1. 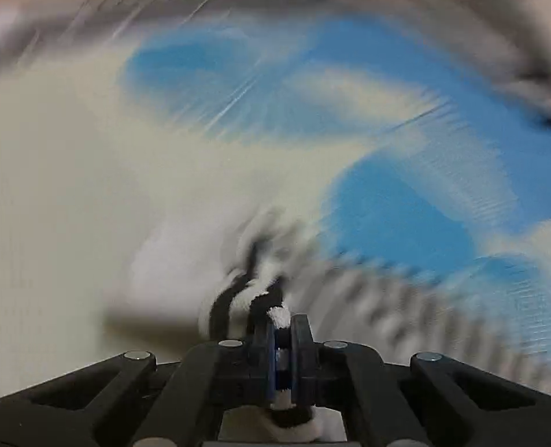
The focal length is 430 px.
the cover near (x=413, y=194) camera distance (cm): 29.3
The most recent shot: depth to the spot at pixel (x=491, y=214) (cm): 29.7
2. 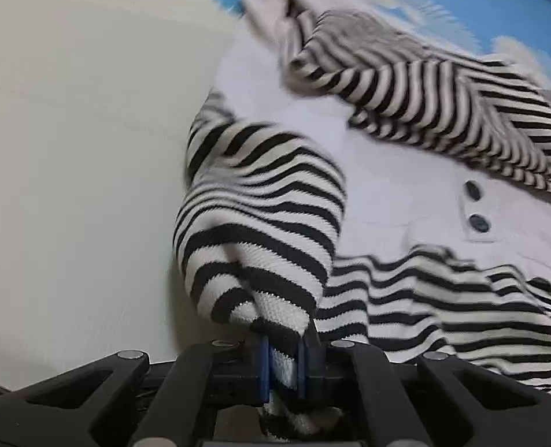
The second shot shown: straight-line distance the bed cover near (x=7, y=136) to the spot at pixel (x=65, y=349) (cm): 16.2
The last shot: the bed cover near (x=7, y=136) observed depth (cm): 26.8
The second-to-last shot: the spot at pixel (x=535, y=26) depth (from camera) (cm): 49.7
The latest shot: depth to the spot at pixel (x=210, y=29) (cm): 39.1
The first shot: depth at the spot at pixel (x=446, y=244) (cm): 26.1
